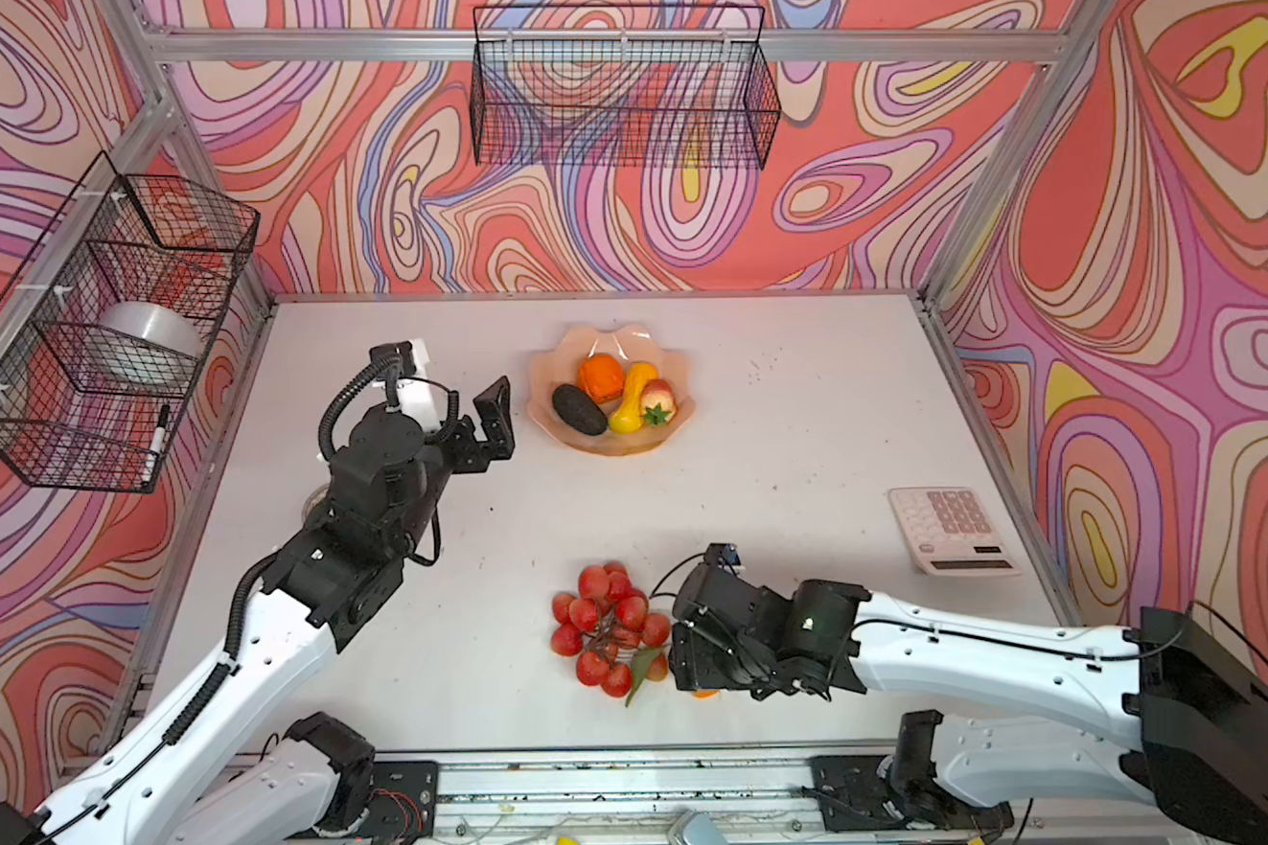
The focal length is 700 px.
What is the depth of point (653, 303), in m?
1.265
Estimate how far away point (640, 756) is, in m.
0.781
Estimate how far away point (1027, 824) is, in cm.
71.4
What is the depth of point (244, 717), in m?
0.467
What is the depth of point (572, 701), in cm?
81.4
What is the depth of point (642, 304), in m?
1.264
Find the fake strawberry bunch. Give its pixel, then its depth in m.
(614, 636), 0.828 m
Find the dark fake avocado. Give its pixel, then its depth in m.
(584, 412), 1.030 m
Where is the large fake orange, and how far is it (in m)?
(602, 375), 1.051 m
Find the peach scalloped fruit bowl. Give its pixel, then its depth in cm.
(548, 369), 109.4 cm
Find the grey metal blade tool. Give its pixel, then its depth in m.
(697, 835), 0.683 m
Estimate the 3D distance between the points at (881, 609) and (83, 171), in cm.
90.7
